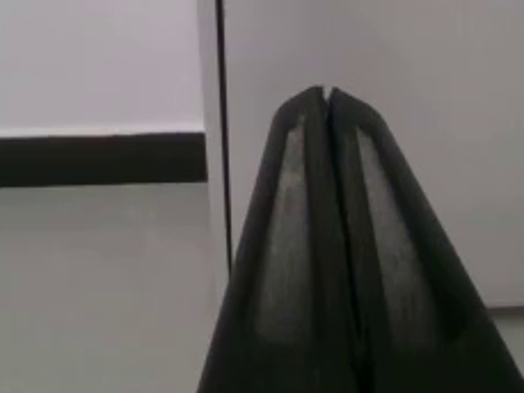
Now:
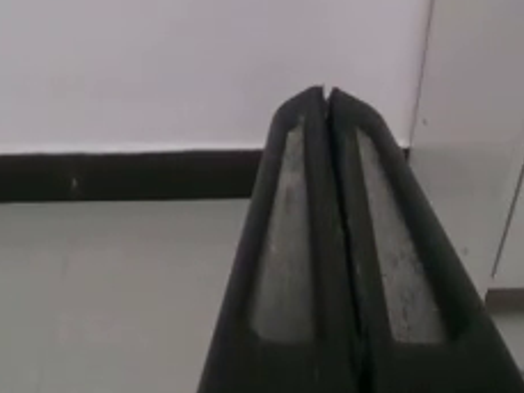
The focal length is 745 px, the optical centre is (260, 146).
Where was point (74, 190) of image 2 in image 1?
out of view
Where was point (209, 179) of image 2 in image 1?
out of view
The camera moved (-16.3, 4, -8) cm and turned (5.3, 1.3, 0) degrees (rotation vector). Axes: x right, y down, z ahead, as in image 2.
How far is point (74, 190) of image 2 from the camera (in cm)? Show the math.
Same point in image 1: out of view, so can't triangulate
Estimated depth ≈ 60.6 cm
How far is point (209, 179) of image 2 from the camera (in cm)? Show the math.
Same point in image 1: out of view, so can't triangulate
Estimated depth ≈ 61.2 cm
